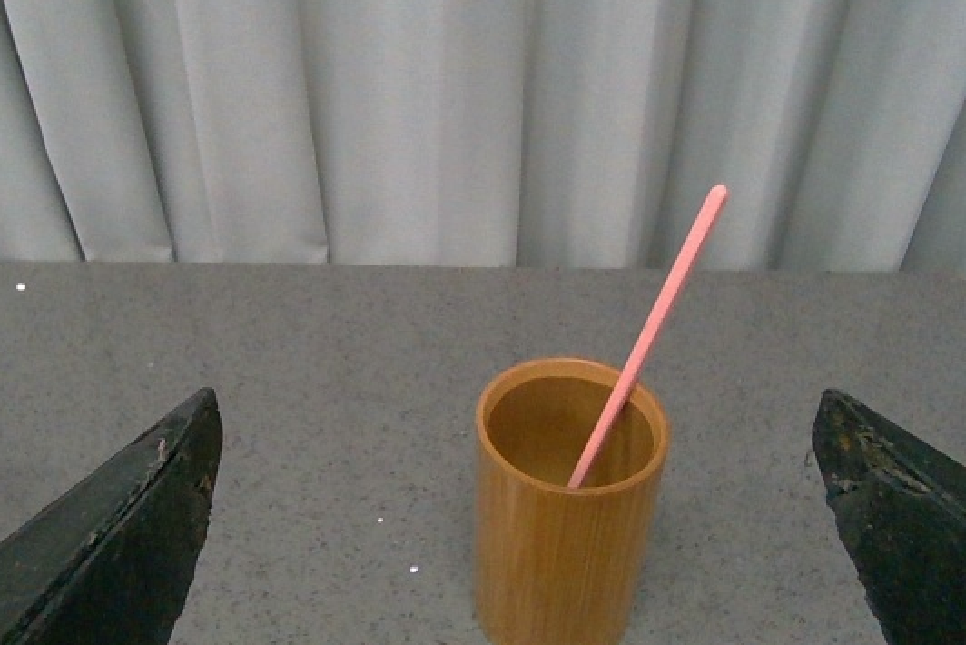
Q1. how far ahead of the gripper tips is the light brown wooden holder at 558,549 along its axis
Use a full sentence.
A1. Along the tool axis, the light brown wooden holder at 558,549 sits beyond the tool tip by 0.119 meters.

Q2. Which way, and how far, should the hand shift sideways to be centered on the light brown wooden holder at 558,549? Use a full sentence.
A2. To line the gripper up with the light brown wooden holder at 558,549, it needs to move 0.039 meters right.

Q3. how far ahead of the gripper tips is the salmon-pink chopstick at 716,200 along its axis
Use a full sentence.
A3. Along the gripper's pointing direction, the salmon-pink chopstick at 716,200 lies ahead of the fingertips by 0.203 meters.

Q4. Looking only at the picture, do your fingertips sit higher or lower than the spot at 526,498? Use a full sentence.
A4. The fingertips are higher in the picture.

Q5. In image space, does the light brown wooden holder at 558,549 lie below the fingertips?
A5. Yes.

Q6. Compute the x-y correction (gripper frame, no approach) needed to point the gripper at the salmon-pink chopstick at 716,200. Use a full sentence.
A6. To center the salmon-pink chopstick at 716,200 on the tool axis, the gripper moves 0.109 meters right and 0.069 meters down.

